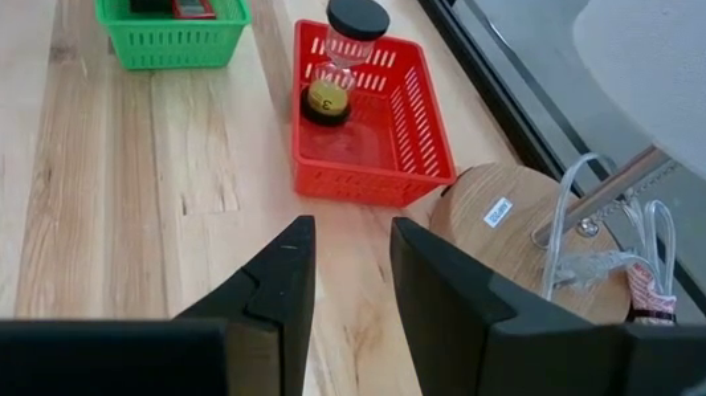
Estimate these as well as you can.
Do I correct left or right to get aligned with the green basket located at (160,41)? Going by the photo, left.
How far in front of the end effector tip, along its axis, is the sand timer located at (358,17) in cm? Still 22.3cm.
In gripper-forward terms, how far away is the green basket located at (160,41) from the tips in cm? About 25.1cm.
